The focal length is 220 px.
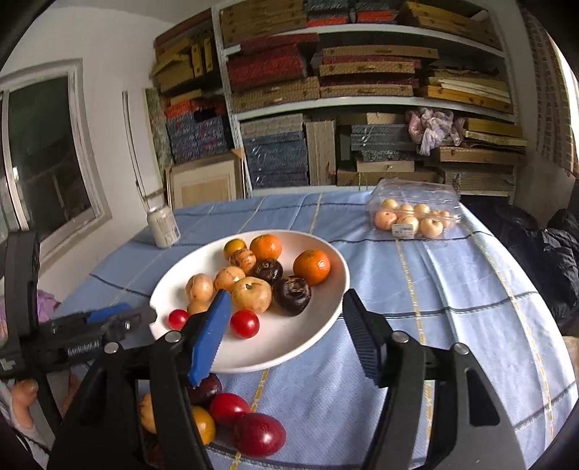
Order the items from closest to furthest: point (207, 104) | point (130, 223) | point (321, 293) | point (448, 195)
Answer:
point (321, 293) → point (448, 195) → point (130, 223) → point (207, 104)

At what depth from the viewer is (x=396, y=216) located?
0.37 m

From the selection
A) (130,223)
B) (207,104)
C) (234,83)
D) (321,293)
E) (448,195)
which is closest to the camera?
(321,293)

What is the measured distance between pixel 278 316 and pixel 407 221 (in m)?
0.26

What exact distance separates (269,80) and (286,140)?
0.38 metres

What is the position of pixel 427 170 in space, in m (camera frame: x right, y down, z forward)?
(0.836, -0.401, 1.079)

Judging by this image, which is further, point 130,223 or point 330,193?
point 130,223

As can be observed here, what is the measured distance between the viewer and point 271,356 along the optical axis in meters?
0.19

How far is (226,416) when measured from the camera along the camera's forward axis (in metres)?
0.13

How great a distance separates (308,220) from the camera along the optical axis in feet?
1.52

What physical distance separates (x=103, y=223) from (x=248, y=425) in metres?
1.46

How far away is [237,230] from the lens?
1.568ft

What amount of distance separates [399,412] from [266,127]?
1.40 metres

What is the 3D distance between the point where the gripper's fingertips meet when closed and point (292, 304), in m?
0.11

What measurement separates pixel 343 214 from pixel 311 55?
1245 mm

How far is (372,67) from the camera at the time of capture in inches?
33.28

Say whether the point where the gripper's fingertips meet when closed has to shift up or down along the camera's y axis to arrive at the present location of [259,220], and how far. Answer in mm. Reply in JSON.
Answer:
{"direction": "up", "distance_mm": 77}

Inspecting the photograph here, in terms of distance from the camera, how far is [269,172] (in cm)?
136.4

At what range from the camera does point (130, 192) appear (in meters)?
1.21

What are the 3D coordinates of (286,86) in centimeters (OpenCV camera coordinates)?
(-0.1, -85.0, 103.3)

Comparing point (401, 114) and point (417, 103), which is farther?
point (401, 114)

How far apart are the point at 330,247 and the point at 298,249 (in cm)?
5.8

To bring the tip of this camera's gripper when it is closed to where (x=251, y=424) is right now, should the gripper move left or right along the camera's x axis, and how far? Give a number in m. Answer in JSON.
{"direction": "left", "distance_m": 0.025}

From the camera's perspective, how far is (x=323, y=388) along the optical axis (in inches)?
6.41

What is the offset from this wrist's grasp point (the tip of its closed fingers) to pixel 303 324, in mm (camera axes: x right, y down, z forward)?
(17, 55, 92)

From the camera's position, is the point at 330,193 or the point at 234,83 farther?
the point at 234,83

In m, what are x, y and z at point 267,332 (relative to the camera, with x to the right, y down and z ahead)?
(-0.020, 0.102, 0.224)
